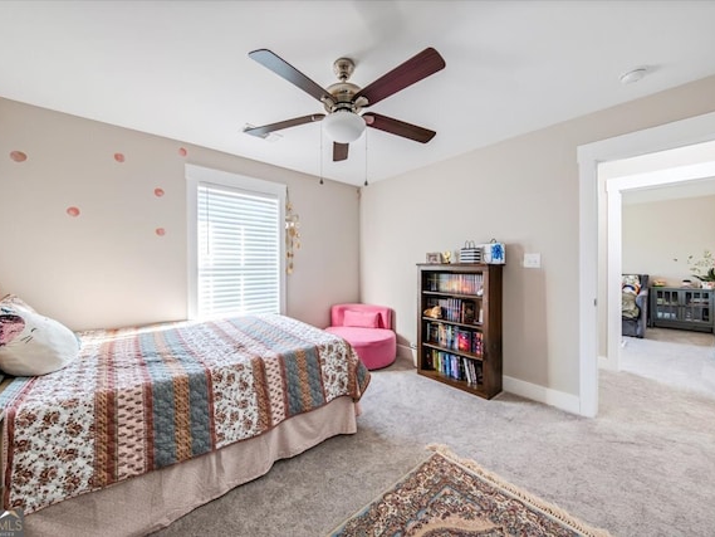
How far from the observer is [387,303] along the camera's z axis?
158 inches

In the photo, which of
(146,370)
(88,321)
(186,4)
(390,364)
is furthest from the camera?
(390,364)

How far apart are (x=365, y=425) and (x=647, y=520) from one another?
1.53 metres

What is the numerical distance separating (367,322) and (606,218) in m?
3.06

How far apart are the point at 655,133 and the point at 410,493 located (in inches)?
109

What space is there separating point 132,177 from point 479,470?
342 cm

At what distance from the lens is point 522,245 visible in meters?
2.78

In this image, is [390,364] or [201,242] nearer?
[201,242]

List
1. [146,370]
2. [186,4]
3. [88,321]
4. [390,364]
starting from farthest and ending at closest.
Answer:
[390,364] → [88,321] → [146,370] → [186,4]

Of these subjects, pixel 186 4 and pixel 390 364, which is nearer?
pixel 186 4

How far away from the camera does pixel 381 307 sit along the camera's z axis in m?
3.97

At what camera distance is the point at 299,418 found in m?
1.89

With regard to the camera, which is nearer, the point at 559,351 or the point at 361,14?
the point at 361,14

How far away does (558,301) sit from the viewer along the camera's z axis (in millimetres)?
2580

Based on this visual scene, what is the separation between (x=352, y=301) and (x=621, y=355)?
3.52 metres

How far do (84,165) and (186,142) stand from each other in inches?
32.8

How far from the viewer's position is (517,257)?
111 inches

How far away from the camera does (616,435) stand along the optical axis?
216 centimetres

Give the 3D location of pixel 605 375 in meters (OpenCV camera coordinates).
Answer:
(2.65, 1.15, 3.32)

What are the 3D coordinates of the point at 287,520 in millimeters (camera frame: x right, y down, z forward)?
(-344, 1213, 1420)

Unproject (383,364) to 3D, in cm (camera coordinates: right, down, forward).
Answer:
(29, 111, 345)

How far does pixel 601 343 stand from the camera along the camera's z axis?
3.57m

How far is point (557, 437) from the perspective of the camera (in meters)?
2.14
